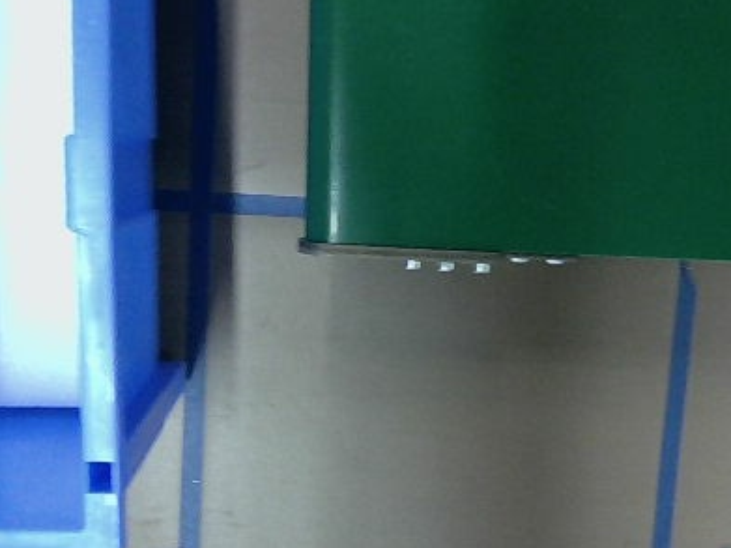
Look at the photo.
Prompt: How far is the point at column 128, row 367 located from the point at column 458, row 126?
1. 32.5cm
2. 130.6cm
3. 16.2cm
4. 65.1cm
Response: 3. 16.2cm

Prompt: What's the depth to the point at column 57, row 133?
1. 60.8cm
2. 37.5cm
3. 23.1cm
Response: 2. 37.5cm

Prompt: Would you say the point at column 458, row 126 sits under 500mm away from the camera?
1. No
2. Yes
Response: 2. Yes

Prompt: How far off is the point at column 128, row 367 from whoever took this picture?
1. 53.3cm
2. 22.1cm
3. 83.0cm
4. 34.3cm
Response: 4. 34.3cm

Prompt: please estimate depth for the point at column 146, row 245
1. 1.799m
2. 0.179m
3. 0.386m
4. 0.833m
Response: 3. 0.386m

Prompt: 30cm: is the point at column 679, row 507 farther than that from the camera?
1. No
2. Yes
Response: 2. Yes

